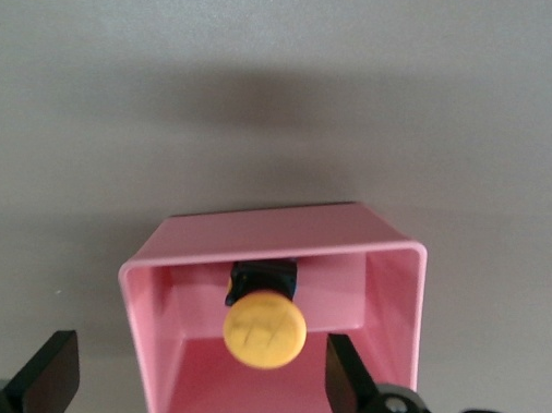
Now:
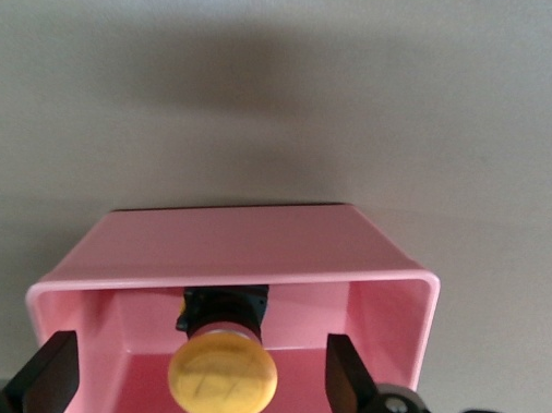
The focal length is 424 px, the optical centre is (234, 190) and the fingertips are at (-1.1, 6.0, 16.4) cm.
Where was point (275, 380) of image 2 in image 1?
[304, 330]
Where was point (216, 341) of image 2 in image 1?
[258, 299]
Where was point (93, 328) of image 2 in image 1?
[159, 308]
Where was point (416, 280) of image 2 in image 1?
[407, 250]
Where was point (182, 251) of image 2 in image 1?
[229, 239]
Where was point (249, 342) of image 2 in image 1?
[283, 300]
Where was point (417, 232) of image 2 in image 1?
[419, 223]
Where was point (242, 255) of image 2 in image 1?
[274, 239]
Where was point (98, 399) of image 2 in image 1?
[163, 371]
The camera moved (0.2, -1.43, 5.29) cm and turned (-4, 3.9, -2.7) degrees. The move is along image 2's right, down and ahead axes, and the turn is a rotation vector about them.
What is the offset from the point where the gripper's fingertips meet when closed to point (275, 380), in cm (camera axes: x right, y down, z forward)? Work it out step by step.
Match in image 1: (304, 330)
Lens distortion: small
Corrected for the turn = (304, 330) rotated by (4, -3.9, 2.7) degrees = (268, 299)
Disparity in y = 299 - 380 = -81 px
Pixels from centre = 299 - 190 = 109 px
Depth = (focal length × move down - pixels from centre × move ahead) / disparity = (424 × (-1.43) - 109 × 5.29) / (-81) = (-606.32 - 576.61) / (-81) = -1182.93 / (-81) = 14.6 cm
Right of the camera = (x - centre x) × depth / focal length = (275 - 234) × 14.6 / 424 = 1.4 cm
Down from the camera = (y - centre y) × depth / focal length = (380 - 190) × 14.6 / 424 = 6.5 cm
Offset = (right, down, depth) - fingertips = (1.4, 6.5, 14.6) - (-1.1, 6.0, 16.4) = (2.5, 0.5, -1.8) cm
If I closed now, would that point be between the fingertips? maybe
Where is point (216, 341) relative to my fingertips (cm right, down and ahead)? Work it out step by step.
Match in image 1: (258, 299)
Lens distortion: small
Corrected for the turn = (258, 299) rotated by (4, -3.9, 2.7) degrees = (225, 268)
Disparity in y = 268 - 341 = -73 px
Pixels from centre = 268 - 190 = 78 px
Depth = (focal length × move down - pixels from centre × move ahead) / disparity = (424 × (-1.43) - 78 × 5.29) / (-73) = (-606.32 - 412.62) / (-73) = -1018.94 / (-73) = 14.0 cm
Right of the camera = (x - centre x) × depth / focal length = (216 - 234) × 14.0 / 424 = -0.6 cm
Down from the camera = (y - centre y) × depth / focal length = (341 - 190) × 14.0 / 424 = 5.0 cm
Offset = (right, down, depth) - fingertips = (-0.6, 5.0, 14.0) - (-1.1, 6.0, 16.4) = (0.5, -1.0, -2.4) cm
If I closed now, would that point be between the fingertips? maybe
